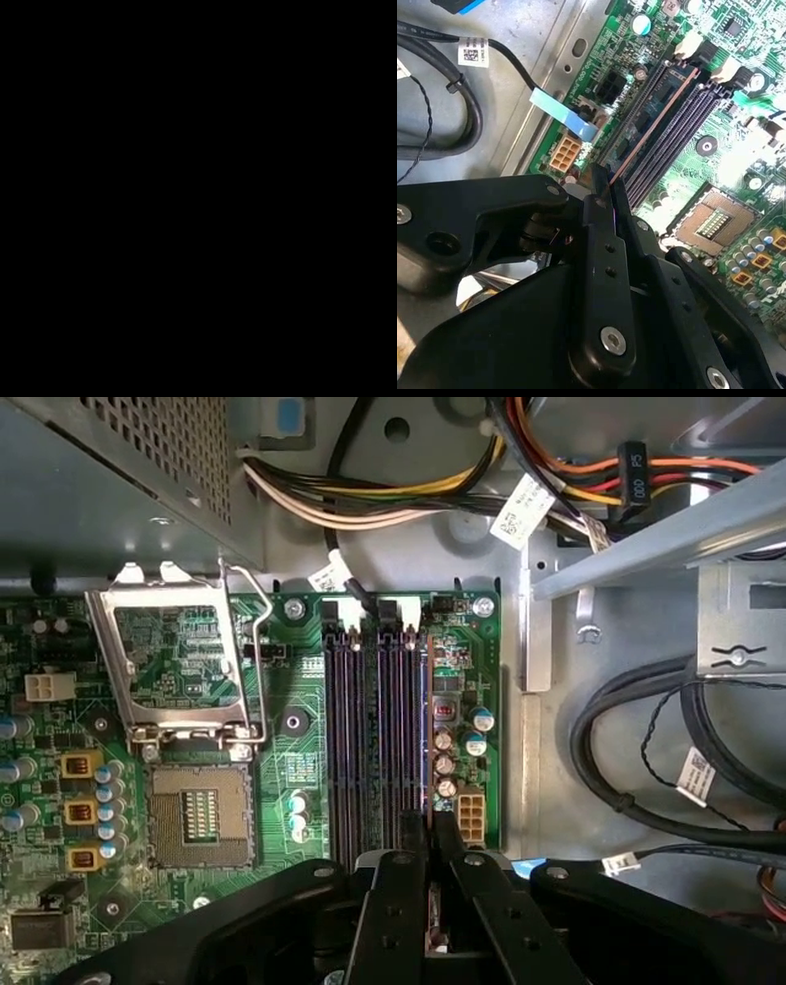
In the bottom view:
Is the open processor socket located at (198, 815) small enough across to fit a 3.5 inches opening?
yes

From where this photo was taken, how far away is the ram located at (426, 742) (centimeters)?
18 centimeters

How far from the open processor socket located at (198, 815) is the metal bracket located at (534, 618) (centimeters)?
15 centimeters

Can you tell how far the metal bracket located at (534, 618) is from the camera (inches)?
8 inches

